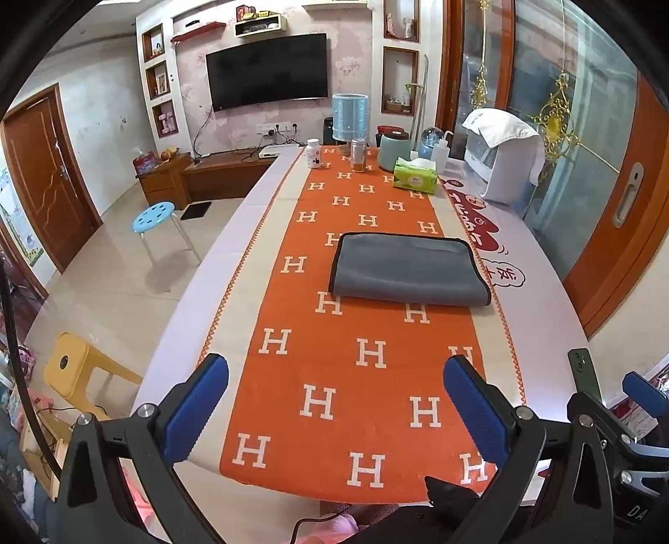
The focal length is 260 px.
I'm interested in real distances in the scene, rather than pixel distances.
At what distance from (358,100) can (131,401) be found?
1758 millimetres

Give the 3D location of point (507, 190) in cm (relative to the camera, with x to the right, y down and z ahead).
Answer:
(56.5, -30.1, 65.3)

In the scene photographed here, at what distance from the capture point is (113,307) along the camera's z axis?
4.485 feet

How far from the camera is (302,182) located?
2.514 feet

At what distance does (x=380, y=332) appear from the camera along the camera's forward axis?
0.399 metres

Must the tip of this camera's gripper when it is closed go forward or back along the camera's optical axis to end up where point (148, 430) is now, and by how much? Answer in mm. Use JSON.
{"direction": "back", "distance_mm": 77}

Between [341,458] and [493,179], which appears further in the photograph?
[493,179]

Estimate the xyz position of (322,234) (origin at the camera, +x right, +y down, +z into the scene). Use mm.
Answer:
(-23, -112, 574)

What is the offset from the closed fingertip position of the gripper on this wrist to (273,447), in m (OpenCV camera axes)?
(-0.077, 0.177, 0.147)

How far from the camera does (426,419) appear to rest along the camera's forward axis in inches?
11.79

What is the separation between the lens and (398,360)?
0.364 m

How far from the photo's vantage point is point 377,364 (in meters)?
0.361

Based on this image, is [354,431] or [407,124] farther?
[407,124]

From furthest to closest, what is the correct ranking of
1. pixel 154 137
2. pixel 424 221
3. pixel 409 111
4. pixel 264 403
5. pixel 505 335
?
pixel 154 137
pixel 409 111
pixel 424 221
pixel 505 335
pixel 264 403

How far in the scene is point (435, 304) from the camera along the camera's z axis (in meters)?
0.432

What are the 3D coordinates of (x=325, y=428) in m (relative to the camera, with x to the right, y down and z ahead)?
(-0.010, 0.188, 0.298)

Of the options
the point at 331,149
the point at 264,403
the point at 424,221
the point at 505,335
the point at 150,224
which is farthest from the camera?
the point at 150,224

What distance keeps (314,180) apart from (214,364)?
77.0cm

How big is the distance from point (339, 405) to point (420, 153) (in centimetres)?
96.1

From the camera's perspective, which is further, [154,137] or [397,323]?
[154,137]

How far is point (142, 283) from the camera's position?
152.1 cm

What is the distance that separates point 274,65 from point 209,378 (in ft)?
7.978

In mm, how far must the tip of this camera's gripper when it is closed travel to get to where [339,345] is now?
262

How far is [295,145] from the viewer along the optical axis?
2.098 metres

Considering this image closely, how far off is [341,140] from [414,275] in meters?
0.691

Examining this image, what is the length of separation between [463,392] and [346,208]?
2.003ft

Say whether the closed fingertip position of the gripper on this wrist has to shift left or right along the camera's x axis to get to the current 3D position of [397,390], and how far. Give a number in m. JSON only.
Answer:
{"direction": "right", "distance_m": 0.090}
